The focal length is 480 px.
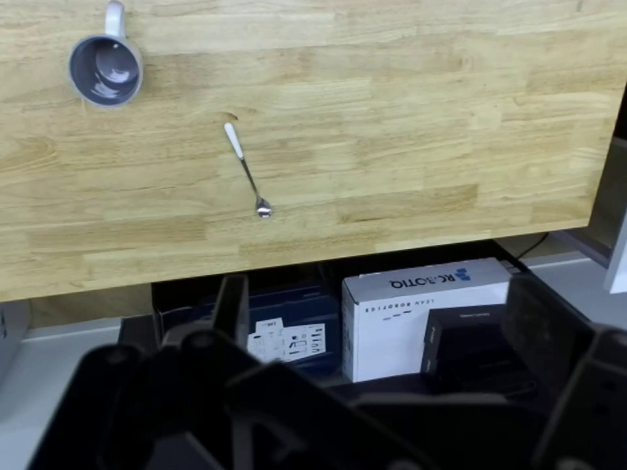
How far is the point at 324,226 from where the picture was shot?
34.23 inches

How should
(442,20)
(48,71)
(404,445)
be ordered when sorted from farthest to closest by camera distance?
(442,20) > (48,71) > (404,445)

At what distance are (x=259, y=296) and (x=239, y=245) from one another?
38.8cm

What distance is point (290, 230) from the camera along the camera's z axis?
857 mm

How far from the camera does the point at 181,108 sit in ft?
2.369

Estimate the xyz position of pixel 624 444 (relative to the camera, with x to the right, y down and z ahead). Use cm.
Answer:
(4.8, 3.3, 7.7)

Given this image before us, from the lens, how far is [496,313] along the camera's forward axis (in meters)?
1.191

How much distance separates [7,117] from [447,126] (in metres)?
0.692

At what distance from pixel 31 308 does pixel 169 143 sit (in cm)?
111.0

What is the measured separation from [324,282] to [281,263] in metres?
0.389

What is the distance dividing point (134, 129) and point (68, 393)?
0.692m

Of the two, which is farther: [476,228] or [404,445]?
[476,228]

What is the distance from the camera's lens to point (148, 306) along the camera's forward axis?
1611 millimetres

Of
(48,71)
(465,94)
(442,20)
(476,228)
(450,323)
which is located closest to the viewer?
(48,71)

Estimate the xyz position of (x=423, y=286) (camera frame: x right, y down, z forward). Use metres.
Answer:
(0.271, 0.129, 1.199)

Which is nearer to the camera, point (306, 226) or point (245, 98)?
point (245, 98)

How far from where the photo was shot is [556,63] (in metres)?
0.836

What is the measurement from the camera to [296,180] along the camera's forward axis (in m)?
0.817

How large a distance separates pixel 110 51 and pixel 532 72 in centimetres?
67.8

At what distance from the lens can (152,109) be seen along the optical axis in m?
0.713

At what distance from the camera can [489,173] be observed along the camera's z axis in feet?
2.962

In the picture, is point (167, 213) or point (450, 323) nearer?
point (167, 213)

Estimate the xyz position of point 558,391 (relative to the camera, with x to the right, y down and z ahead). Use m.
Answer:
(0.065, 0.042, 0.131)
